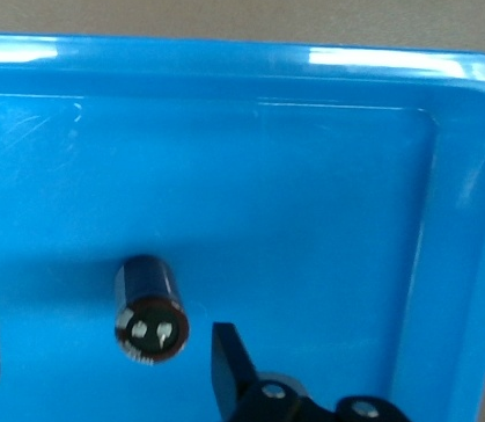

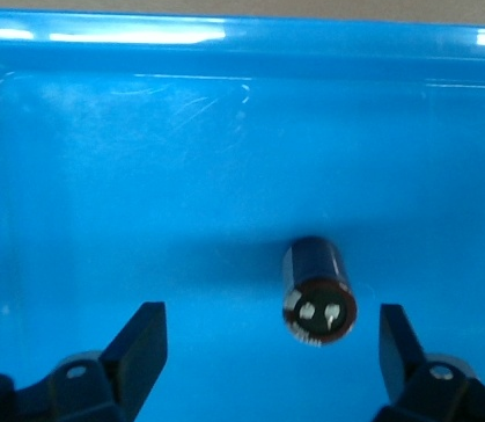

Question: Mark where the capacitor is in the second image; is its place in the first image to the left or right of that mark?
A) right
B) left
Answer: B

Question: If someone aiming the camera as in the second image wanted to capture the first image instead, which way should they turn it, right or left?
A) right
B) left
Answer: A

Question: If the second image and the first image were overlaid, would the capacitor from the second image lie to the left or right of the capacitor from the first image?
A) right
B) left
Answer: A

